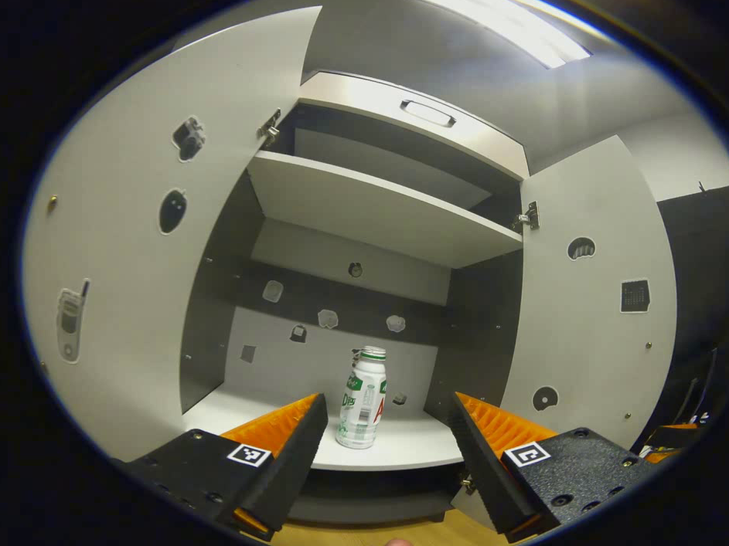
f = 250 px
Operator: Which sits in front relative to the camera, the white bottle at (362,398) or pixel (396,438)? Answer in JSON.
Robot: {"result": "white bottle at (362,398)"}
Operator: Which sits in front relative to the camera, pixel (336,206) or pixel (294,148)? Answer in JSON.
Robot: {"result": "pixel (336,206)"}
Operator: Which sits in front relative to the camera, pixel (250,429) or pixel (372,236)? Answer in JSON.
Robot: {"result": "pixel (250,429)"}
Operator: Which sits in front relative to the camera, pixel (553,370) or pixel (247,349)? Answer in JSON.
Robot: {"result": "pixel (553,370)"}
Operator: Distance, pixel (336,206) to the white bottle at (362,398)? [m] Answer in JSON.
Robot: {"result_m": 0.366}
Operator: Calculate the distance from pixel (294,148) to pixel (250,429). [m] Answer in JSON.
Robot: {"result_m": 0.594}
